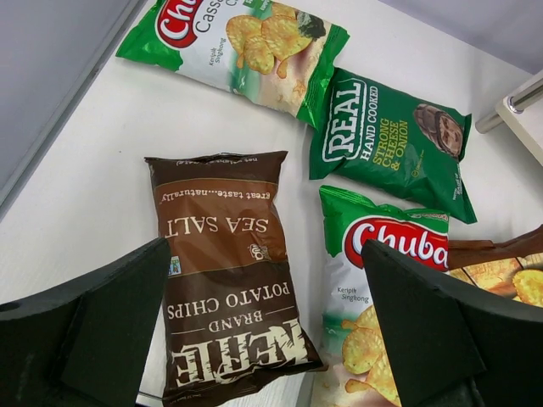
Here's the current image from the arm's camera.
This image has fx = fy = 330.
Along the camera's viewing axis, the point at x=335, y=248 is 14.5 inches out.
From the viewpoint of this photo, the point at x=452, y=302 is 3.1 inches away.
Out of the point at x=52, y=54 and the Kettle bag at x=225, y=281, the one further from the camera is the point at x=52, y=54.
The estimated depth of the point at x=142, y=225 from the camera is 15.3 inches.
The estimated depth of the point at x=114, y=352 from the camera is 3.8 inches.
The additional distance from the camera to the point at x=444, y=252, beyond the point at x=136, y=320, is 10.4 inches.
